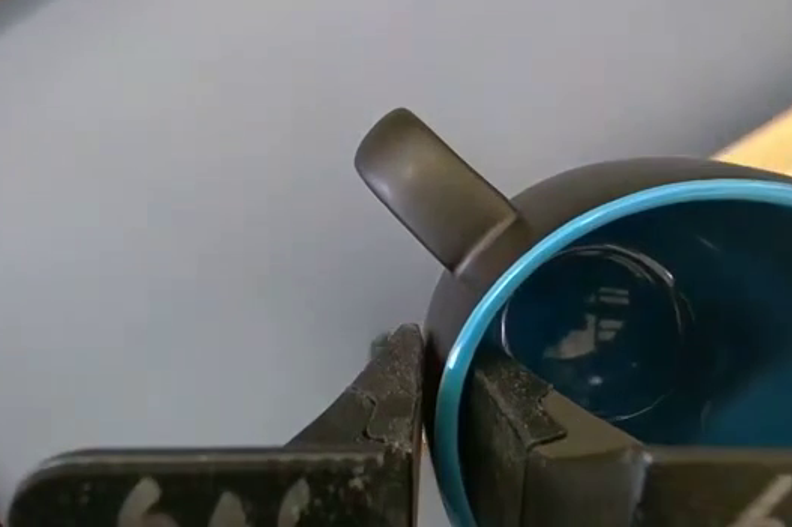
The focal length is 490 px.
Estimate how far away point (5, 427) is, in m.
0.260
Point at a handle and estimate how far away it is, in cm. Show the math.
Location: (459, 216)
Edge pixels: (408, 229), (470, 167)
Size in the image = √((470 - 408)² + (229 - 167)²) = 88 px
Actual size ≈ 1.7 cm
Distance = focal length · actual size / size in the image = 490 · 1.7 / 88 = 9.5 cm
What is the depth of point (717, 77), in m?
0.269
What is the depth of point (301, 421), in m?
0.269
